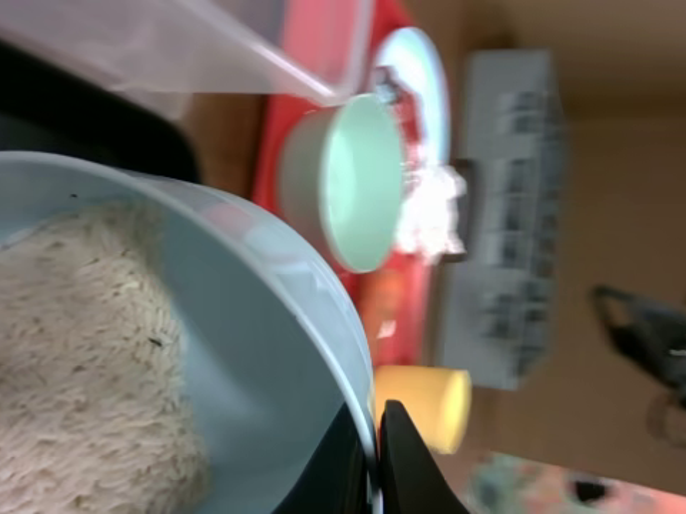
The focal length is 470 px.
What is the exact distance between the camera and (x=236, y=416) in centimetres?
12.5

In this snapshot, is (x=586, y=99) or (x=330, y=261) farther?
(x=586, y=99)

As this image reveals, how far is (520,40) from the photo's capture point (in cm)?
72.5

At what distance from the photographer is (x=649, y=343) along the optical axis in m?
0.401

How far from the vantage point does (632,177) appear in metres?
0.948

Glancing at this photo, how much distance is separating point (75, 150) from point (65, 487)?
0.132 m

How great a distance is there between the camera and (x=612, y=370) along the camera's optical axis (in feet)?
3.140

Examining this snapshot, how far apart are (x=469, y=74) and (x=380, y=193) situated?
40.1cm

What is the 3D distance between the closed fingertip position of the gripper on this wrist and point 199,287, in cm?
5.1

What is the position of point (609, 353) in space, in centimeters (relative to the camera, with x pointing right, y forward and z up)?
(57.9, 96.2, -21.0)

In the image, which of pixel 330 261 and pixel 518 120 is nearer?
pixel 330 261

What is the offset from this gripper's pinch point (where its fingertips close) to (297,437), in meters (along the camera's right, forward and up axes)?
(-0.017, 0.026, -0.013)

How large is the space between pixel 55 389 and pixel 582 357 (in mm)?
1077

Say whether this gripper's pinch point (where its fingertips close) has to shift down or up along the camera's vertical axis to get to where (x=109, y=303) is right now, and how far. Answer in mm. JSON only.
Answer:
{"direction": "up", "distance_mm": 23}

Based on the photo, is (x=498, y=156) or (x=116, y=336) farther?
(x=498, y=156)

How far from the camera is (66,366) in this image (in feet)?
0.366

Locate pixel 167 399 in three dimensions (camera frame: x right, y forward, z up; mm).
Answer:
(-44, 121, -36)

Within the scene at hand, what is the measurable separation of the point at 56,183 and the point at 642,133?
1124mm

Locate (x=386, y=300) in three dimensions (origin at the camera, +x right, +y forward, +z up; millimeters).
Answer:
(37, 387, -36)

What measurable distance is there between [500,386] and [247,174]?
0.475 metres

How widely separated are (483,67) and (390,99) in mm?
369

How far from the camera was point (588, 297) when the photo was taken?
38.64 inches

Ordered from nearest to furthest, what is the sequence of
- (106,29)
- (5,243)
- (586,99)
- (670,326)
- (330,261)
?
(5,243), (106,29), (330,261), (670,326), (586,99)

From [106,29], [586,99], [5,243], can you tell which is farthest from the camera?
[586,99]

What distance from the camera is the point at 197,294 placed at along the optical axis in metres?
0.113

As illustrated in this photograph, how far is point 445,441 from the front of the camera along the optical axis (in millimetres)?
409

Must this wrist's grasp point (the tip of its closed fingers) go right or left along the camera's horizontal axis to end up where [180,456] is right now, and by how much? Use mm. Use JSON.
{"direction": "left", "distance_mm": 48}
